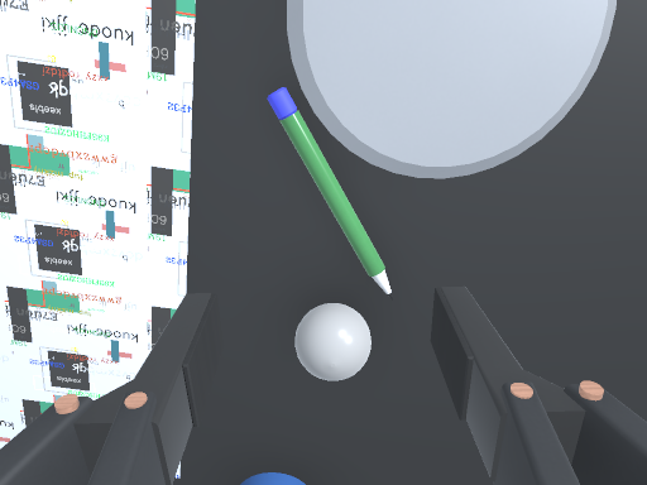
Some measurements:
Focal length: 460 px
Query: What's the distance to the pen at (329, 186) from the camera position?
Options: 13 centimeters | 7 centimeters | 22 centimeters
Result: 22 centimeters
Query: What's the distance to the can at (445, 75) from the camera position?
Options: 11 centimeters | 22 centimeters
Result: 11 centimeters
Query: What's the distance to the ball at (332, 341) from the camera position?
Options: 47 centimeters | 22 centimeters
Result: 22 centimeters
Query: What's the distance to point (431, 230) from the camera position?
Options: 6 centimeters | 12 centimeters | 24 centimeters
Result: 24 centimeters
